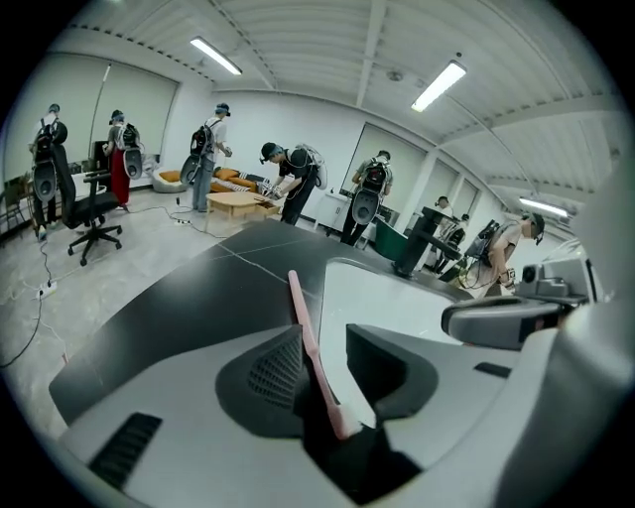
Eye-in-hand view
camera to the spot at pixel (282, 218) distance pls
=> Around 215.3 centimetres
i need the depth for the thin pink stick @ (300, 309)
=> Around 15.3 centimetres
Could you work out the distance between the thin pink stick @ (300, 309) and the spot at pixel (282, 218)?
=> Around 214.9 centimetres
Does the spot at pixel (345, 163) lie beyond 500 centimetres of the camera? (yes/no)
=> No
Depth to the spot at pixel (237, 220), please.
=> Around 217.6 centimetres
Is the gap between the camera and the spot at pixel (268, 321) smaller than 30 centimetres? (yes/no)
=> Yes
